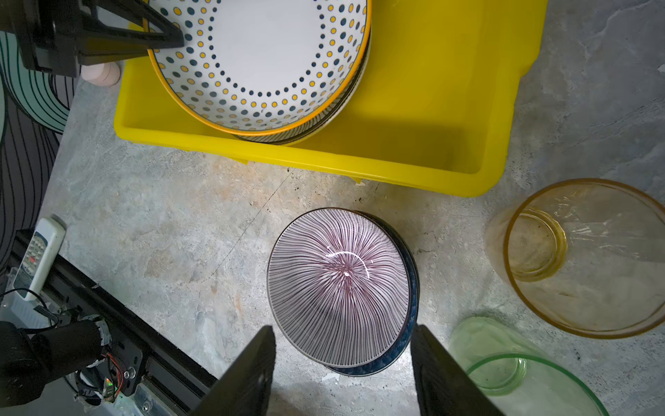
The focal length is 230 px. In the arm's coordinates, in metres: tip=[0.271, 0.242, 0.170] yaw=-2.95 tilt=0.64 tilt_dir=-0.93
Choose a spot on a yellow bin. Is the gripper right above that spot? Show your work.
Yellow bin: at (421, 127)
Going straight down, the gripper lands at: (379, 279)
Gap right in the image ≈ 0.039 m
Gap up in the image ≈ 0.140 m
Image right, in the arm's axes = (cos(yaw), sin(yaw)) = (cos(-2.95), sin(-2.95)) = (-0.982, -0.190)
Image up, in the arm's axes = (-sin(yaw), cos(yaw)) = (0.190, -0.982)
Move = gap right × image right + gap up × image up = 0.039 × (-0.982, -0.190) + 0.140 × (0.190, -0.982) = (-0.012, -0.145) m
Target = tip + move = (0.271, 0.242) + (-0.012, -0.145) = (0.259, 0.097) m
Length of the move = √((-0.012)² + (-0.145)²) = 0.145 m
Lined up (within 0.02 m)? 0.145 ≥ 0.02, so no
